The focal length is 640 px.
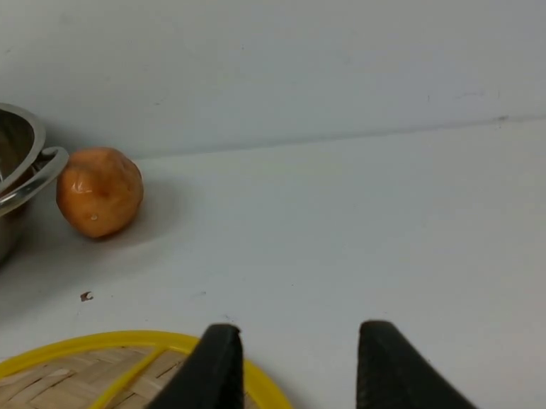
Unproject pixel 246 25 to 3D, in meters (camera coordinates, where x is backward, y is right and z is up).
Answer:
(-0.497, -0.020, 0.138)

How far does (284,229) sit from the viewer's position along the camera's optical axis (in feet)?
1.424

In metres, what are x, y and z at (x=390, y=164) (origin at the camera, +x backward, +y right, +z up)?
(-0.491, 0.090, 0.031)

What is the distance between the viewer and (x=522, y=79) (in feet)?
1.678

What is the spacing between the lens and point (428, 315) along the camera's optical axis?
346 millimetres

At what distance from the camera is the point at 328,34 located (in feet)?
1.632

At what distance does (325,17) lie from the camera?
49.1cm

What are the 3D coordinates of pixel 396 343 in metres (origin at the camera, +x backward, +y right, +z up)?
(-0.104, 0.020, -0.023)

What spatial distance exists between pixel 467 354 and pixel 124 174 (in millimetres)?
251

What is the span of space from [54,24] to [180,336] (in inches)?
11.50

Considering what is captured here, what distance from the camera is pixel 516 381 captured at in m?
0.301

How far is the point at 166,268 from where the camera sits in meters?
0.412

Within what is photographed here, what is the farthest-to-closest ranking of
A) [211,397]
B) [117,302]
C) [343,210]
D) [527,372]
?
[343,210] → [117,302] → [527,372] → [211,397]

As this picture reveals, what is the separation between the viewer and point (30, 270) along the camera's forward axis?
428mm

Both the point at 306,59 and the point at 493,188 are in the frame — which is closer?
the point at 493,188

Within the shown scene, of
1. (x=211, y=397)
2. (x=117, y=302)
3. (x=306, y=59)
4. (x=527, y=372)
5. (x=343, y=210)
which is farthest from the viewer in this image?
(x=306, y=59)

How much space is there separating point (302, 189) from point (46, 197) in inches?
7.98

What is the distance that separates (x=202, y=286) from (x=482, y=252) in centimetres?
17.0

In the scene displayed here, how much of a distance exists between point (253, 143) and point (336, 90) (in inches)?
3.33

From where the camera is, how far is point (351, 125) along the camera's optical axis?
540mm

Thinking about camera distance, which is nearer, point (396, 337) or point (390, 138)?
point (396, 337)

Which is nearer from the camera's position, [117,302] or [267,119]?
[117,302]

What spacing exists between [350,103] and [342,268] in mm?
186
